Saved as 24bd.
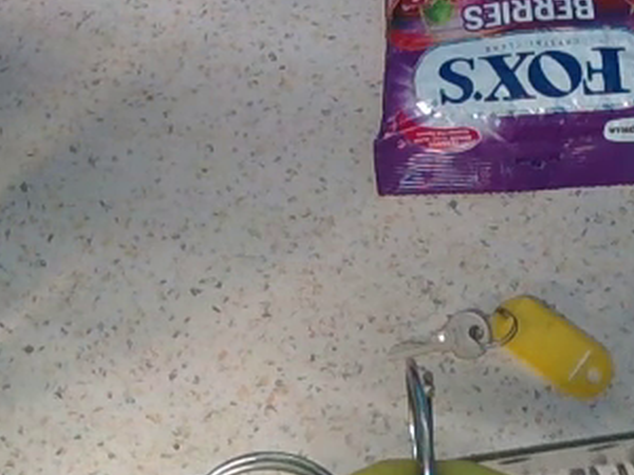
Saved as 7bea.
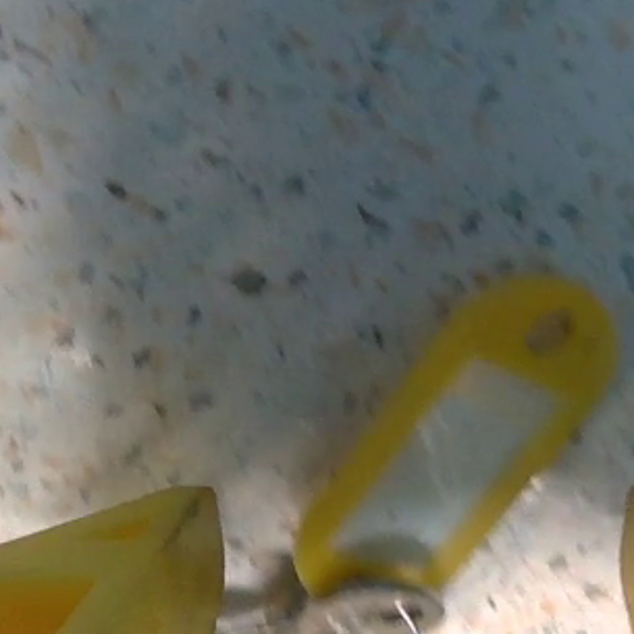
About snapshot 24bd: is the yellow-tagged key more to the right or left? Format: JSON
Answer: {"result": "right"}
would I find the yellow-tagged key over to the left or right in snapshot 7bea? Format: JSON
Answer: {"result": "right"}
